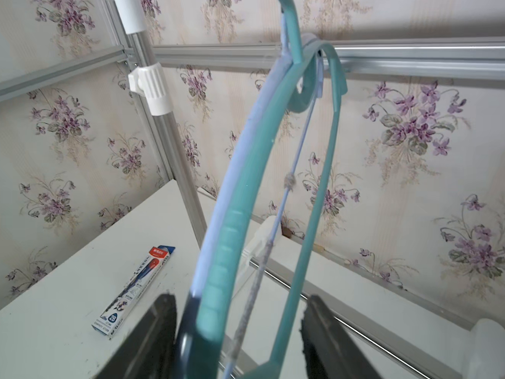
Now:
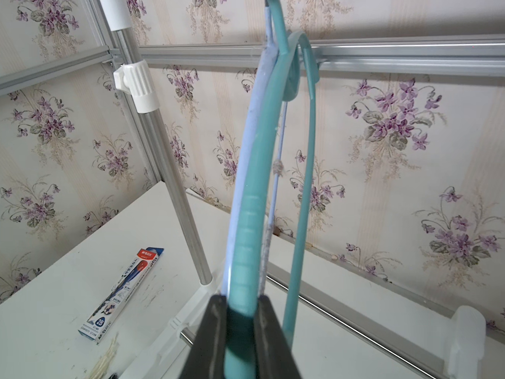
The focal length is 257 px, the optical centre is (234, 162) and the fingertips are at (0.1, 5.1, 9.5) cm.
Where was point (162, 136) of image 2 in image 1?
[175, 136]
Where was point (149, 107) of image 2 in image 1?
[162, 109]
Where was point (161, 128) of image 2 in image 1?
[174, 128]
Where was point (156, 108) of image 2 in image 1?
[170, 111]
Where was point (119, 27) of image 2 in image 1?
[134, 30]
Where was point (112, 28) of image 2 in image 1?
[127, 31]
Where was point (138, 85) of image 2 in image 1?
[153, 87]
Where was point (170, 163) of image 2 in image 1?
[182, 162]
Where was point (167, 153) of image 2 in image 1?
[179, 153]
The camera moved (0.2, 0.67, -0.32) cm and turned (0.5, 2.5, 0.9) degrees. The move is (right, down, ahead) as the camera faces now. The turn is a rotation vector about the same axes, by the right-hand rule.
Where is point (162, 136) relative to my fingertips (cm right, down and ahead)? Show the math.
In image 1: (175, 136)
Lens distortion: small
With the camera's turn undone = (175, 136) rotated by (-0.5, -2.5, -0.9) degrees = (163, 139)
Disparity in y = 139 − 136 = 3 px, too small to triangulate
Depth by eye ≈ 31.3 cm
Right of the camera ≈ -8.8 cm
Down from the camera ≈ -3.0 cm
Offset = (right, down, depth) − fingertips = (-8.8, -3.0, 31.3) − (0.1, 5.1, 9.5) = (-8.9, -8.1, 21.8) cm
Between the fingers? no
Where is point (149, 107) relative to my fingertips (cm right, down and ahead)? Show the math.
In image 1: (162, 109)
Lens distortion: small
With the camera's turn undone = (162, 109) rotated by (-0.5, -2.5, -0.9) degrees = (149, 112)
Disparity in y = 112 − 107 = 5 px, too small to triangulate
Depth by eye ≈ 28.7 cm
Right of the camera ≈ -9.6 cm
Down from the camera ≈ -5.8 cm
Offset = (right, down, depth) − fingertips = (-9.6, -5.8, 28.7) − (0.1, 5.1, 9.5) = (-9.7, -10.9, 19.2) cm
Between the fingers? no
